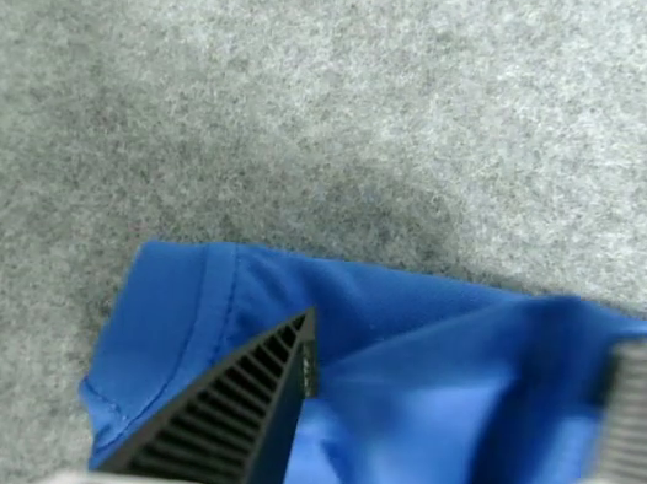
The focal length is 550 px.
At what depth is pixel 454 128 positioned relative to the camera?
0.18 meters

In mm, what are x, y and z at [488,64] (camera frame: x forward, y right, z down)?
(186, 56, -60)

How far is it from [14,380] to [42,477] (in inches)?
1.14

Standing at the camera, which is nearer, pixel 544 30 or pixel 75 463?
pixel 75 463

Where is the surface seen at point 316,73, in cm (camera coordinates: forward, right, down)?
(18.4, -0.2, -5.6)

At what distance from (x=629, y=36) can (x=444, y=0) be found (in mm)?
65

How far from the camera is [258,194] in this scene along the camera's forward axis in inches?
6.96

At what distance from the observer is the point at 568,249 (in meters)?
0.18

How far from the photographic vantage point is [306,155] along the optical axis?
0.18 m

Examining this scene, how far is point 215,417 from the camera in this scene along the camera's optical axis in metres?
0.09

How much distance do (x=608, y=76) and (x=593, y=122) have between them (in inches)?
0.69

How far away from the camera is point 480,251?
0.18 m

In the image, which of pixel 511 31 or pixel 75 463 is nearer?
pixel 75 463

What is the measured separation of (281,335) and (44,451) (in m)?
0.09

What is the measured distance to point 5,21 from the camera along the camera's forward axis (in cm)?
18.4

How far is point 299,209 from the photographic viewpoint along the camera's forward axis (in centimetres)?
17.7

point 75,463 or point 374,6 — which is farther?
point 374,6

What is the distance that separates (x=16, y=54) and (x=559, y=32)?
179 mm

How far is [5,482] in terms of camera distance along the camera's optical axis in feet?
0.53

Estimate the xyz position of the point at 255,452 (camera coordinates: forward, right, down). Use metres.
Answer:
(0.087, -0.011, 0.033)

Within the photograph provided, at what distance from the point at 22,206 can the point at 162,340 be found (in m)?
0.07
